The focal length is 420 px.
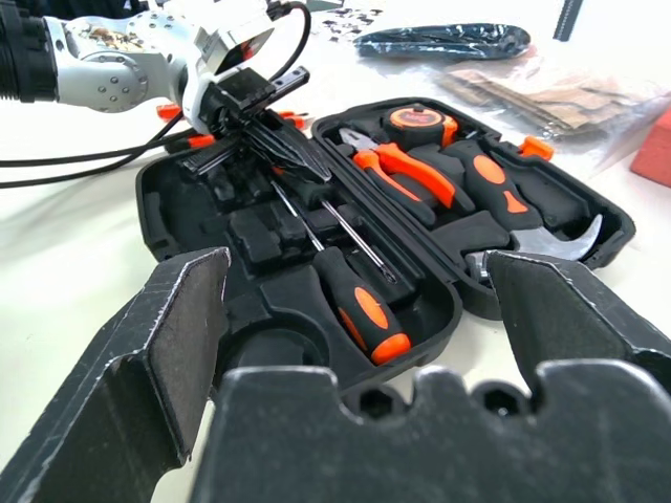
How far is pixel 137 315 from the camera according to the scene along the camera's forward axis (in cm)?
6.4

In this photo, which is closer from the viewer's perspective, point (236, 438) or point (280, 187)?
point (236, 438)

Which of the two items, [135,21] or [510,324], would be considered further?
[135,21]

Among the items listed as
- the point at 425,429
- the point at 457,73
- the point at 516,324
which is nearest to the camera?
the point at 425,429

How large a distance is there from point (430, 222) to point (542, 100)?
0.278m

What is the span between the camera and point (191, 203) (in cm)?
31.6

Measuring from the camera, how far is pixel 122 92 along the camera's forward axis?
0.975 feet

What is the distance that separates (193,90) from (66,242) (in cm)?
15.3

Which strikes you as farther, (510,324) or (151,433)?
(510,324)

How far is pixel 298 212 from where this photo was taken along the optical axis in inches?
11.37

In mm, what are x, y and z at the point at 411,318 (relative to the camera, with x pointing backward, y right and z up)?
(-243, 47, -40)

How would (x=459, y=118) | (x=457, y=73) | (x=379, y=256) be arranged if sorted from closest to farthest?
1. (x=379, y=256)
2. (x=459, y=118)
3. (x=457, y=73)

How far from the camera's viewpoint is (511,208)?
0.918 feet

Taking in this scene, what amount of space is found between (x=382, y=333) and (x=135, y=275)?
185 millimetres

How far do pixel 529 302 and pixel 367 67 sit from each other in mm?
548

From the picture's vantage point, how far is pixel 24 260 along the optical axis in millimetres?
298

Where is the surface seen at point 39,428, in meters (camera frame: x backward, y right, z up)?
(-0.053, -0.038, -0.023)

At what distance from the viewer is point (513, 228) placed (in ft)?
0.887

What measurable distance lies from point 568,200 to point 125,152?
0.370 meters

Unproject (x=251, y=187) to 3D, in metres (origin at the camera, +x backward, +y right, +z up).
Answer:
(-0.316, -0.061, 0.048)

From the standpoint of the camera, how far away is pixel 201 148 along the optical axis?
324 mm

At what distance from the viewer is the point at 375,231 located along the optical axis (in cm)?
27.6

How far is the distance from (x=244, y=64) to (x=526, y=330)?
0.276 meters
